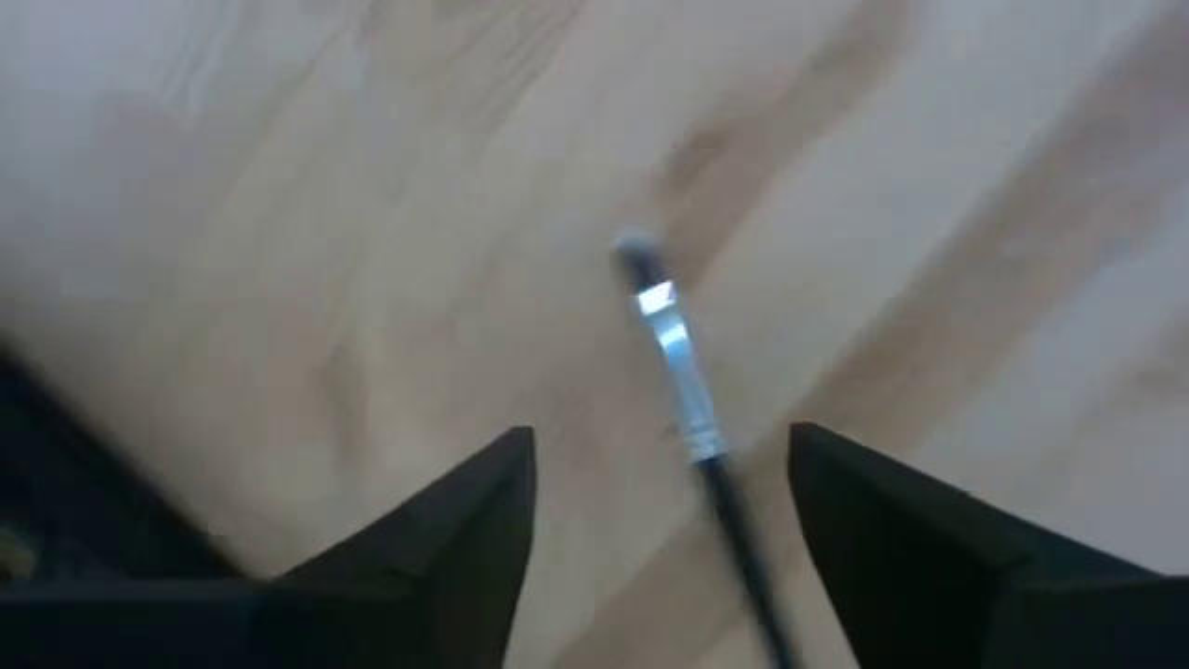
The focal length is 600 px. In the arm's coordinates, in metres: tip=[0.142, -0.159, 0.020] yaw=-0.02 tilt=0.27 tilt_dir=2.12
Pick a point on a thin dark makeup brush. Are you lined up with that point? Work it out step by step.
Thin dark makeup brush: pixel (679, 363)
Where the gripper would land: (664, 405)
Gap right in the image ≈ 0.003 m
Gap up in the image ≈ 0.010 m
Image right, in the arm's axes = (cos(yaw), sin(yaw)) = (cos(-0.02), sin(-0.02)) = (1.000, -0.020)
Image up, in the arm's axes = (-sin(yaw), cos(yaw)) = (0.020, 1.000)
Move = gap right × image right + gap up × image up = 0.003 × (1.000, -0.020) + 0.010 × (0.020, 1.000) = (0.003, 0.010) m
Target = tip + move = (0.142, -0.159) + (0.003, 0.010) = (0.145, -0.149) m
Length of the move = √(0.003² + 0.010²) = 0.010 m
Lined up (within 0.02 m)? 0.010 < 0.02, so yes
